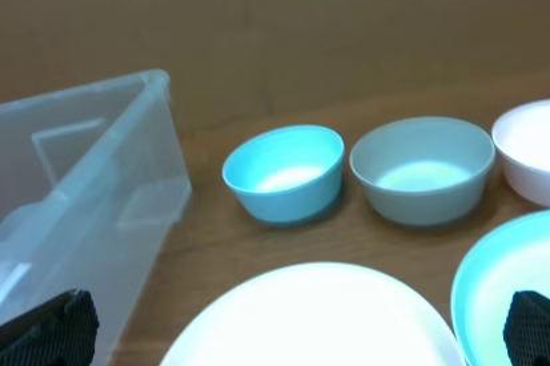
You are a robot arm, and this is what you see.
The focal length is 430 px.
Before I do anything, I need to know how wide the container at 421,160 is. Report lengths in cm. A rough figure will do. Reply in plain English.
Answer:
The width of the container at 421,160 is 11 cm.
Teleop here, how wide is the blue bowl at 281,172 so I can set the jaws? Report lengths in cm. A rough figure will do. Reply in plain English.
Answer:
The breadth of the blue bowl at 281,172 is about 12 cm.
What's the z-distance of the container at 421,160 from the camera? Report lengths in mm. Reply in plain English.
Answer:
The range from the camera to the container at 421,160 is 426 mm.
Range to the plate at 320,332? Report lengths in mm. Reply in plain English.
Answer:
Measured from the camera, the plate at 320,332 is 287 mm away.
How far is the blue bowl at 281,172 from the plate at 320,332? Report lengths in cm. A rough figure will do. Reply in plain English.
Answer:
The segment joining the blue bowl at 281,172 and the plate at 320,332 has a length of 21 cm.
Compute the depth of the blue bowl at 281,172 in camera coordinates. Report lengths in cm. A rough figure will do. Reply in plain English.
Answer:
The distance from the camera to the blue bowl at 281,172 is 47 cm.
